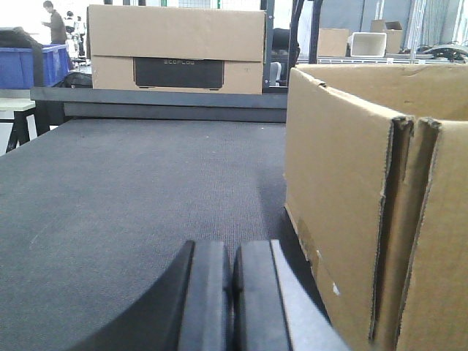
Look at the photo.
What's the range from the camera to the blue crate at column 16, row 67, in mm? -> 1496 mm.
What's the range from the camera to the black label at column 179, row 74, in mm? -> 1005 mm.
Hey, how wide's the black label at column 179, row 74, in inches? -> 3.0 in.
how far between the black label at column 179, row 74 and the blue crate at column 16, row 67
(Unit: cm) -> 89.3 cm.
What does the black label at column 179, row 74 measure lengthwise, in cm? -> 24.7 cm.
